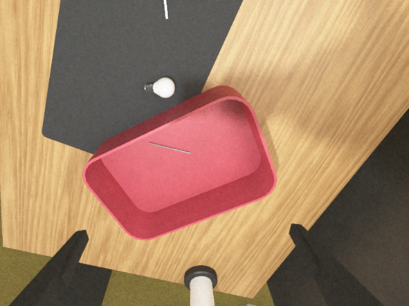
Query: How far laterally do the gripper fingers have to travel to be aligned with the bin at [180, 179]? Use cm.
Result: left: 1.0 cm
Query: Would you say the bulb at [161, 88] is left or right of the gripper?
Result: left
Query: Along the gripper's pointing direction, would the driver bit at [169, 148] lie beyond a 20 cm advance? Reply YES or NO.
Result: YES
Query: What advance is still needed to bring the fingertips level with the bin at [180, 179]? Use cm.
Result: 31.6 cm
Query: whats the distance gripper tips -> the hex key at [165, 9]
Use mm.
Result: 339 mm
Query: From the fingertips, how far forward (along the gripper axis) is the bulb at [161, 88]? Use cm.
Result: 28.9 cm
